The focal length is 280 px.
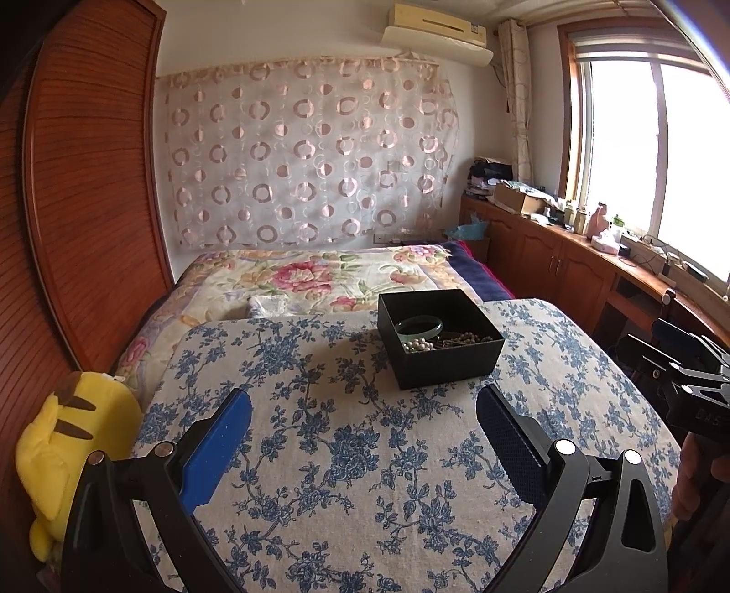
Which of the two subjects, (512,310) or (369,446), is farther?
(512,310)

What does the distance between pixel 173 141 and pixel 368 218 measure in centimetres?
169.3

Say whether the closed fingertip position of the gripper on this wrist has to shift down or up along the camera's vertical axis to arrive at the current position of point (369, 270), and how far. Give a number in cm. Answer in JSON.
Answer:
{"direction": "up", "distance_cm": 21.7}

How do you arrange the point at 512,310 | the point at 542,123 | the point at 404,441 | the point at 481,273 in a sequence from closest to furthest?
1. the point at 404,441
2. the point at 512,310
3. the point at 481,273
4. the point at 542,123

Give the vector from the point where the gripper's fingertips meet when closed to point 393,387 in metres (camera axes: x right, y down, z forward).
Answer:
(0.034, 0.054, 0.183)

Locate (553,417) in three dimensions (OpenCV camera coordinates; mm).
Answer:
(223, 126, 259)

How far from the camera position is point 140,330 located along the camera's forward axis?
72.2 cm

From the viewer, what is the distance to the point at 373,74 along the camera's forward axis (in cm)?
151.5

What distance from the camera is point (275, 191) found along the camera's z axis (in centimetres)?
186.1

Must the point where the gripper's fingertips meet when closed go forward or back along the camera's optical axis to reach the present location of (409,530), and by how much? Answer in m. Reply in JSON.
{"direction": "forward", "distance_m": 0.043}

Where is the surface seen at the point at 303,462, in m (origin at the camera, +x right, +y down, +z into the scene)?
(-0.057, 0.141, 0.228)

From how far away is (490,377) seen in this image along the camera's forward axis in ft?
1.063

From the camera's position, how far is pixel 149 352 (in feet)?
2.034

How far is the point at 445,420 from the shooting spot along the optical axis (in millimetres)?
272

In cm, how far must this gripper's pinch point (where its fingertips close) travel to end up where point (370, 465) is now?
14.5

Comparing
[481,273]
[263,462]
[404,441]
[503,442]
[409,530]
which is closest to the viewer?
[503,442]

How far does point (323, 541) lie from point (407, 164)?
2223 mm

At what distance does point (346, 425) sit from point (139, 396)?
0.583 metres

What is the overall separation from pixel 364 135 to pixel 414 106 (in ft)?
1.524

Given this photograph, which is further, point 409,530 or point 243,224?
point 243,224

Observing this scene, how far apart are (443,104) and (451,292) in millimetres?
2118

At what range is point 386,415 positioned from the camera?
0.917 feet

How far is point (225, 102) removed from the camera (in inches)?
55.48

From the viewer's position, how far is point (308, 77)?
145.5 cm

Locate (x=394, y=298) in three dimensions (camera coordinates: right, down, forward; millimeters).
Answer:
(41, -16, 385)

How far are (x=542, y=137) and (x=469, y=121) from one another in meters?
0.620

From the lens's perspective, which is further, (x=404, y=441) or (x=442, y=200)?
(x=442, y=200)
